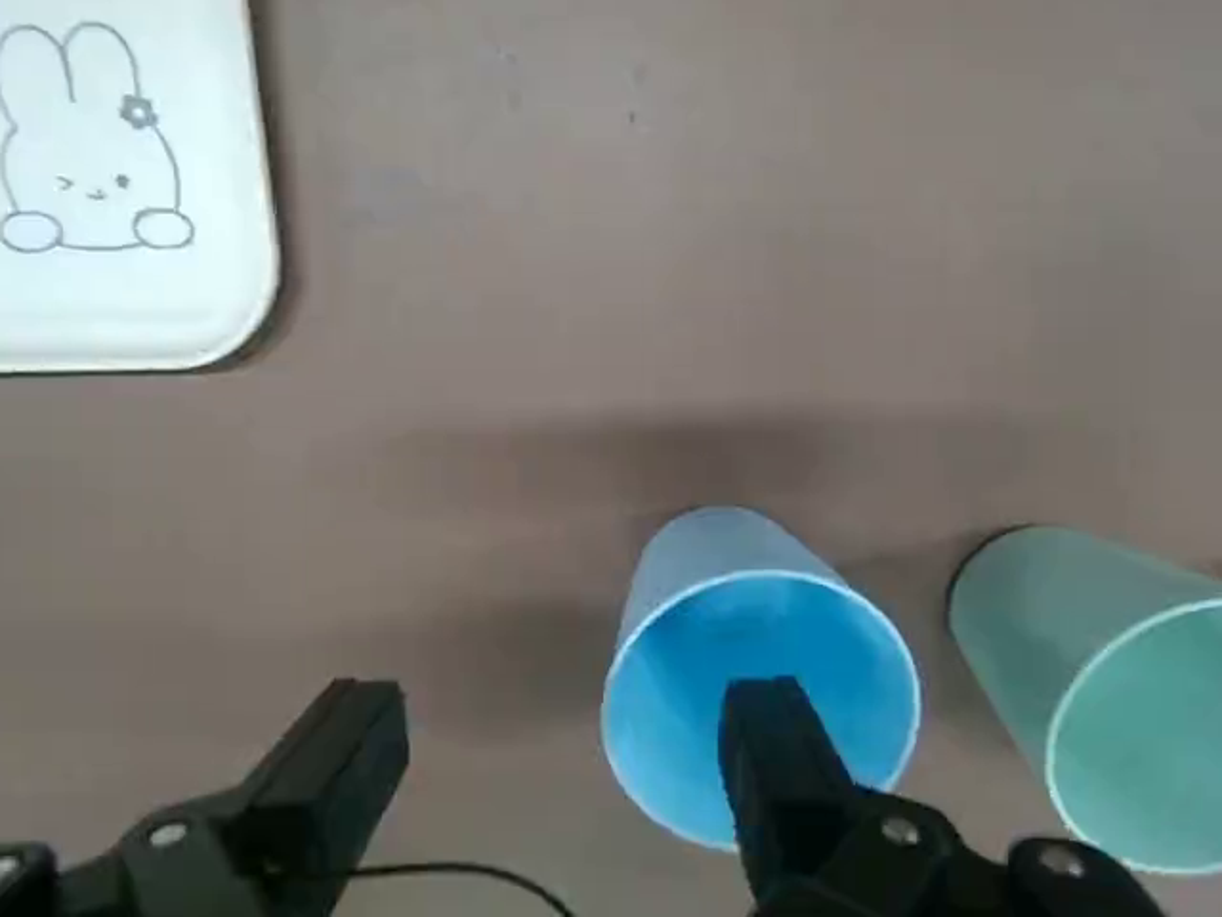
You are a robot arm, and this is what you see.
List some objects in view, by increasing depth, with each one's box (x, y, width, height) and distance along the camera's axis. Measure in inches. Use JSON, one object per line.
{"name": "green plastic cup", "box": [949, 527, 273, 348], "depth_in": 8.7}
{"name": "white bunny tray", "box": [0, 0, 279, 373], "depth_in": 8.8}
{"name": "blue plastic cup", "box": [601, 508, 319, 342], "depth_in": 10.1}

